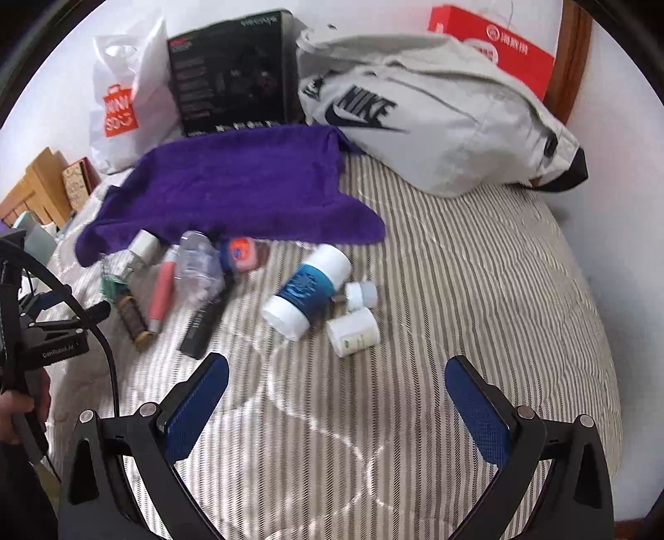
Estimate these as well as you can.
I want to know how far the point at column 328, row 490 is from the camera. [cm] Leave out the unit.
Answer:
13.3
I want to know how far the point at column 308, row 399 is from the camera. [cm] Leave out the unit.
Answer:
17.0
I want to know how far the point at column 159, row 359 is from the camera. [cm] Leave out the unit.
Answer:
17.7
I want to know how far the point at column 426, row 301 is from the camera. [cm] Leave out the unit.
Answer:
21.9
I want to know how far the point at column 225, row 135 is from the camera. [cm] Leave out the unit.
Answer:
33.1
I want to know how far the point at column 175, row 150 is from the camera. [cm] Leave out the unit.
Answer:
33.0
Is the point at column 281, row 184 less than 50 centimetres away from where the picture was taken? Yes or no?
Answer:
yes
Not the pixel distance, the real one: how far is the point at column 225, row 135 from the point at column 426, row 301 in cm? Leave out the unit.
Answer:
37.8
